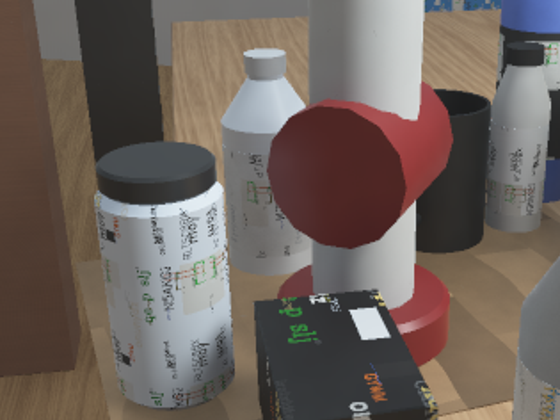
Seen from the camera, the bottle at (518, 141) lies at a depth of 0.732 m.
Between point (296, 56) and point (141, 383), the more distant from the lens is point (296, 56).
Point (523, 257) sits 0.716 m from the camera.
